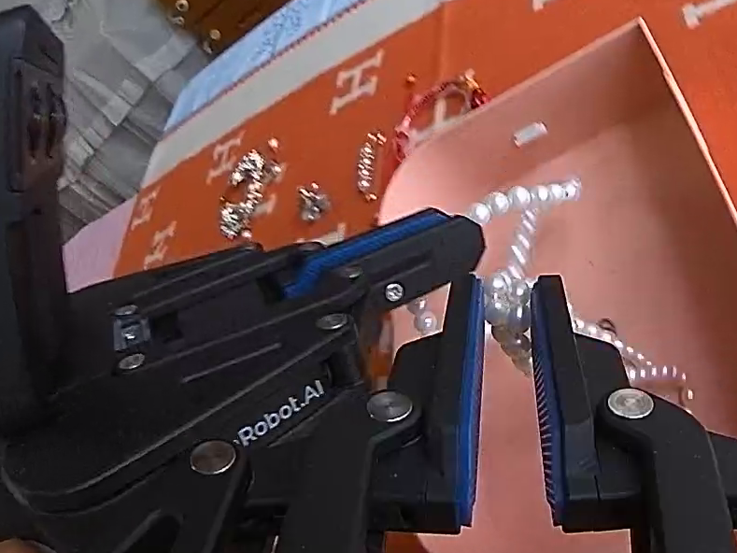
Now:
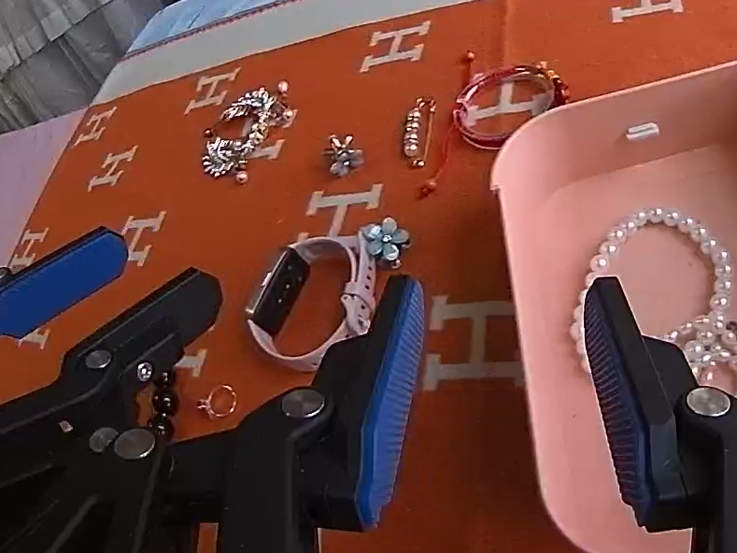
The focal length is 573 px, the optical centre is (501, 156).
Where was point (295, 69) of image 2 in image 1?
[283, 123]
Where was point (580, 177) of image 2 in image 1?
[492, 187]
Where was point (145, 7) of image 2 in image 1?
[191, 73]
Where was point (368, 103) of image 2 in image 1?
[337, 144]
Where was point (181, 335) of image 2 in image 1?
moved
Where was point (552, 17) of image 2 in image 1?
[481, 19]
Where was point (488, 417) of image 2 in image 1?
hidden
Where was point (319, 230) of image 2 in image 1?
hidden
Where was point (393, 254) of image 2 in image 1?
hidden
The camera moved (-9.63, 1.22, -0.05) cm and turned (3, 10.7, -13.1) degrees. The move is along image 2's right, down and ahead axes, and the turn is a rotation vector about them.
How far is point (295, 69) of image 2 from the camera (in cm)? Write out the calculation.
Same point in image 1: (283, 123)
Lens distortion: too large to triangulate
Depth by eye ≈ 41.4 cm
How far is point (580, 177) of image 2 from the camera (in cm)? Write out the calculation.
Same point in image 1: (492, 187)
Lens distortion: small
Without the rotation = (492, 187) rotated by (-3, -10.7, 13.1) degrees = (374, 203)
Disparity in x = 374 - 580 = -206 px
Pixels from centre = 374 - 501 = -127 px
Depth = (focal length * move right - pixels from centre * move ahead) / disparity = (573 * (-9.63) - (-127) * (-0.05)) / (-206) = (-5517.99 - 6.35) / (-206) = -5524.34 / (-206) = 26.8 cm
